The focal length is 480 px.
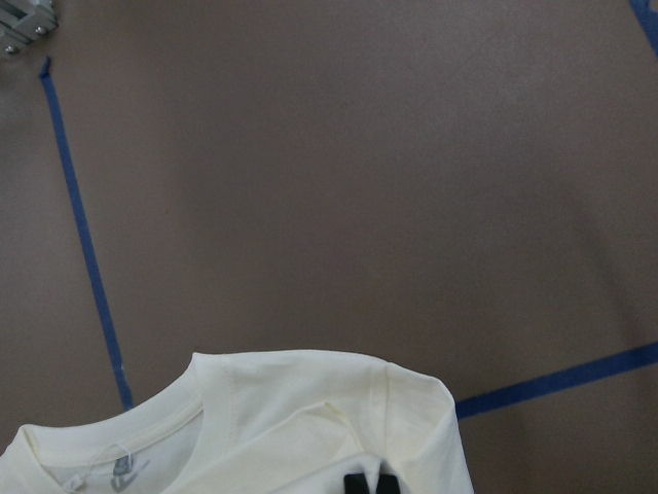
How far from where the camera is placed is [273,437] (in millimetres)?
300

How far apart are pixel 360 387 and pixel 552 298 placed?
0.122 metres

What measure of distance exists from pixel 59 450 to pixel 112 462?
0.166 feet

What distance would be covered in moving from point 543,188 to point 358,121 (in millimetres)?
120

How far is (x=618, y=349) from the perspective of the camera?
0.252 m

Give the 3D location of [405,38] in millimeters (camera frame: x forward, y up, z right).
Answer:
(304, 132, 48)

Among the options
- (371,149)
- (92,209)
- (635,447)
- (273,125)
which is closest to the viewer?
(635,447)

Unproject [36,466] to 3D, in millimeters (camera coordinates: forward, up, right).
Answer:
(357, -167, -222)

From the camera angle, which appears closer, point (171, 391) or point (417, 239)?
point (417, 239)

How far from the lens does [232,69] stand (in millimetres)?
341

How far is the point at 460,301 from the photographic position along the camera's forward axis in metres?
0.279

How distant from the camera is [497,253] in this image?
0.275 m

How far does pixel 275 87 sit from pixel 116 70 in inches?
5.48

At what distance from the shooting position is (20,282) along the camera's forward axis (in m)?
0.384

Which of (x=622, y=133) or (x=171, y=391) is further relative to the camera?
(x=171, y=391)

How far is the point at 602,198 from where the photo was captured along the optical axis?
0.856 feet

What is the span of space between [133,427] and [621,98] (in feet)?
1.225

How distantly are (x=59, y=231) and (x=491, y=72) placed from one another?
338mm

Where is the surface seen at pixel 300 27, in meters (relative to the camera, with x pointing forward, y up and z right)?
(0.328, 0.150, -0.020)

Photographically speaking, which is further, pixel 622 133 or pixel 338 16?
pixel 338 16

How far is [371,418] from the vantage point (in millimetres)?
280

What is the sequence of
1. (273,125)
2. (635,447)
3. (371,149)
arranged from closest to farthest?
(635,447), (371,149), (273,125)

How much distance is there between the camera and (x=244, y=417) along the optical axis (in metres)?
0.309
